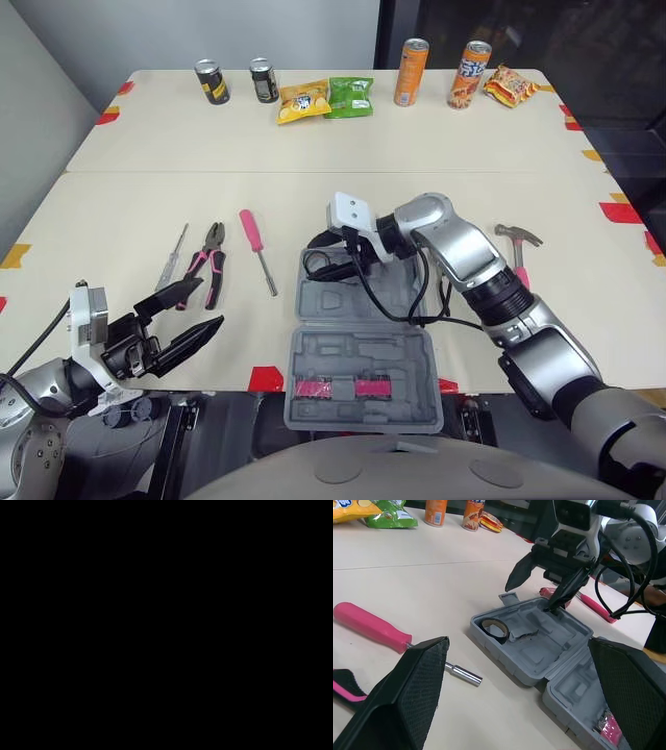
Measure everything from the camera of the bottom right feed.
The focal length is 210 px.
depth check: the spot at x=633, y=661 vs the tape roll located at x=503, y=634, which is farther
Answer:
That would be the tape roll located at x=503, y=634.
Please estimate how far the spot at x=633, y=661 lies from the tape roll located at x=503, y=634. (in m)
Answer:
Roughly 0.201 meters.
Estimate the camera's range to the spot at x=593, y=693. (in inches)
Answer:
It's 9.5 inches away.
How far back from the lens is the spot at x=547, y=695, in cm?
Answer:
20.8 centimeters from the camera.
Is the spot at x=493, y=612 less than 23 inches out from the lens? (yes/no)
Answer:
Yes
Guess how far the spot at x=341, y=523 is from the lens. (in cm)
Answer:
Around 39.6 centimeters.
